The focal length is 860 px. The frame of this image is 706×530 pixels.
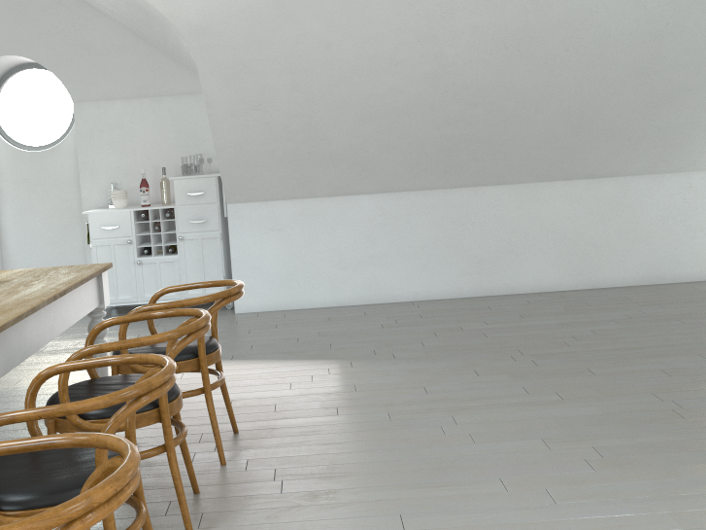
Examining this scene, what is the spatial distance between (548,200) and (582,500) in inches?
170

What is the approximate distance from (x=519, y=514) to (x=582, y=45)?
3667 mm

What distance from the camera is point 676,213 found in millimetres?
7216

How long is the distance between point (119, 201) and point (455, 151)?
2.89 m

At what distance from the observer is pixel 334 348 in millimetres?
5649

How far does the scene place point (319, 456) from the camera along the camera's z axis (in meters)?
3.68

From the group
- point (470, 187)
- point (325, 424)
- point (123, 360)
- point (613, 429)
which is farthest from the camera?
point (470, 187)

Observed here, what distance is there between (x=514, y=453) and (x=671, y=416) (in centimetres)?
84

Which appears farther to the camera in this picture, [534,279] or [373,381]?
[534,279]

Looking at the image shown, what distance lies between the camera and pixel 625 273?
7.26 m

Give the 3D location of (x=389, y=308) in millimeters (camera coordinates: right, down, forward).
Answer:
(291, 345, 6915)

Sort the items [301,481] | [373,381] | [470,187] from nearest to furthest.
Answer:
[301,481]
[373,381]
[470,187]

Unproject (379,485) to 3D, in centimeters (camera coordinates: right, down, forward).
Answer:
(10, 83, 334)

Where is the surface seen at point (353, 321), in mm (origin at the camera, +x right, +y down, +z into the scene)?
(5, 419, 6499)

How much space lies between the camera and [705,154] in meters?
6.96

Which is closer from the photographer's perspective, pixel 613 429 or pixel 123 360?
pixel 123 360

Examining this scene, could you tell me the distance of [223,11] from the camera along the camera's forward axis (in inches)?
203

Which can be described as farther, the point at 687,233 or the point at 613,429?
the point at 687,233

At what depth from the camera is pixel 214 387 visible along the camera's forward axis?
3695mm

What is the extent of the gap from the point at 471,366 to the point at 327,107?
2.15m

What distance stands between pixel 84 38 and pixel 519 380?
4588 millimetres

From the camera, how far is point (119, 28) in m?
6.90

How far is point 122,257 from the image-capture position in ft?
23.7
